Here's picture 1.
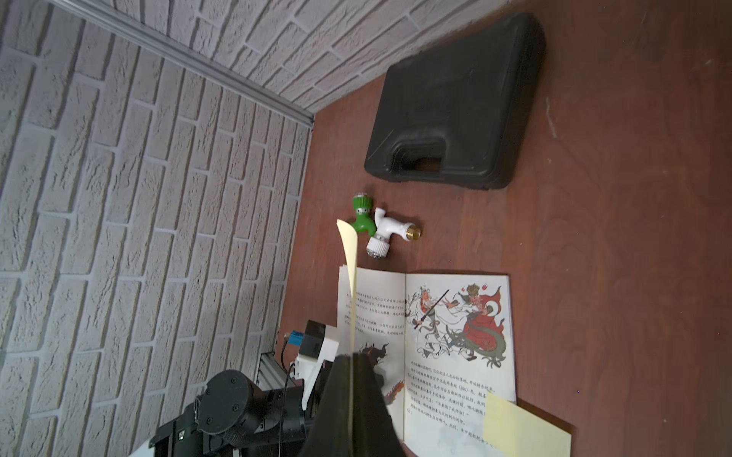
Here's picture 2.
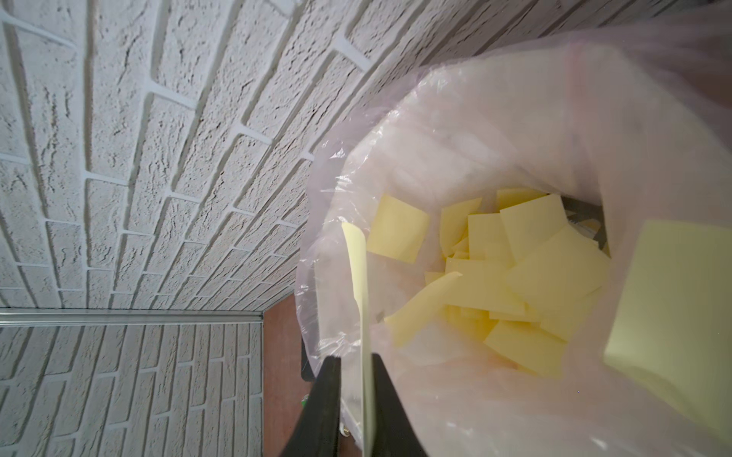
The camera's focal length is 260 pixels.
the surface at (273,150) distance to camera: 35.4 cm.
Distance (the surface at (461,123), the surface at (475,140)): 2.2 cm.
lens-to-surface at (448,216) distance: 27.8 cm.
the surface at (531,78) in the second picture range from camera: 13.0 cm.
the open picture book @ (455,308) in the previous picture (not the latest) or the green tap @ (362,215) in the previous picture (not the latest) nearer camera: The open picture book.
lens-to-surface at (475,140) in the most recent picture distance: 19.3 cm.
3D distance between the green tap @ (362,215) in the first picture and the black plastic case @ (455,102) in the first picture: 25.1 cm.
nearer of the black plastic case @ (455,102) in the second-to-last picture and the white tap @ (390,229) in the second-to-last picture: The black plastic case.
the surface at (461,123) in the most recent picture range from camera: 18.0 cm.
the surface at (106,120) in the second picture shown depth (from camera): 28.1 cm.
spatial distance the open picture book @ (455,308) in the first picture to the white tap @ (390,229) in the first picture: 16.0 cm.
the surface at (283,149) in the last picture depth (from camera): 35.5 cm.
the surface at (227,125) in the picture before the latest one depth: 73.7 cm.
